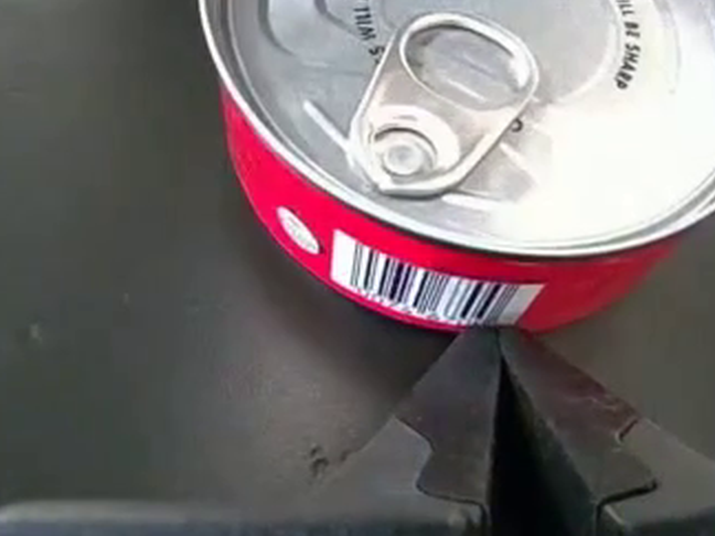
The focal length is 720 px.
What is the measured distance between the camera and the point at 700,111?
97 millimetres

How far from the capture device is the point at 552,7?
104mm

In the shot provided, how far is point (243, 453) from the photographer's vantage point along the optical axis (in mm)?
104

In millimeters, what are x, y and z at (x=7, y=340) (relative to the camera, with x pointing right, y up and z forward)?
(-50, -10, 108)

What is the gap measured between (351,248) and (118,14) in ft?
0.233

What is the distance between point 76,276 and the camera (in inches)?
4.43

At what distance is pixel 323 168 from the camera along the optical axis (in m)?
0.093

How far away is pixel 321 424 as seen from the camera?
10.6 centimetres

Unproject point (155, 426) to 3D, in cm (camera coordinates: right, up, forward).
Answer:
(-2.8, -2.2, 10.5)

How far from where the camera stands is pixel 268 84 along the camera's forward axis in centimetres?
9.8

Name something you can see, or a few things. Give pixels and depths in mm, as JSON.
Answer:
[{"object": "silver pull-tab lid", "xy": [495, 45], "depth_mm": 102}]

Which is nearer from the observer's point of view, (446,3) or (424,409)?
(424,409)

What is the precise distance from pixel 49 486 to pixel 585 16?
101 millimetres

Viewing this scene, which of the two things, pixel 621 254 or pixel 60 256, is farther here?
pixel 60 256

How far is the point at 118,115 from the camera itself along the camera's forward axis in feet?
0.408

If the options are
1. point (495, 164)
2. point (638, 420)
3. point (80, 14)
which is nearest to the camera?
point (638, 420)

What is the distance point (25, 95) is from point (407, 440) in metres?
0.093

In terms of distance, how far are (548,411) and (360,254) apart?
3.4 centimetres
